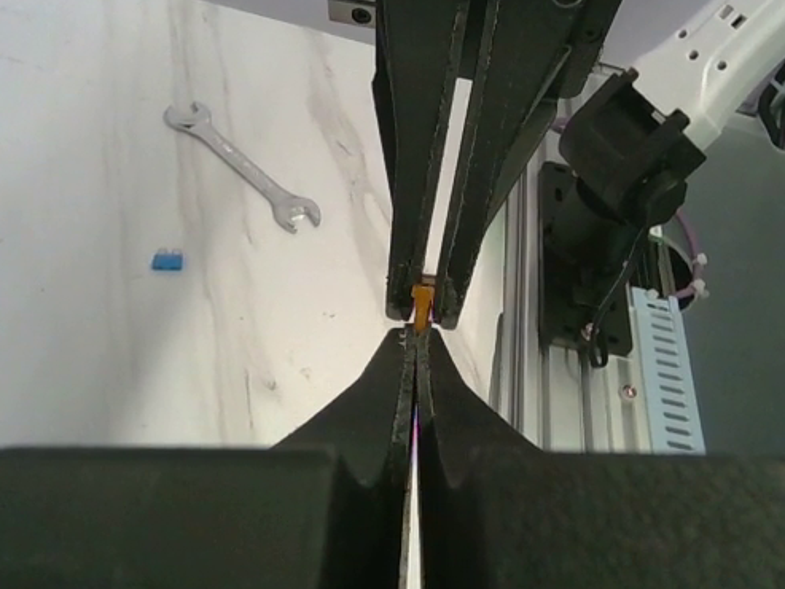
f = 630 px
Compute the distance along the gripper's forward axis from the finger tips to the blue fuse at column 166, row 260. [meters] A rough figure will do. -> 0.18 meters
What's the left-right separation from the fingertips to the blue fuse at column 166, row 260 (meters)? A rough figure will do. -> left 0.16 meters
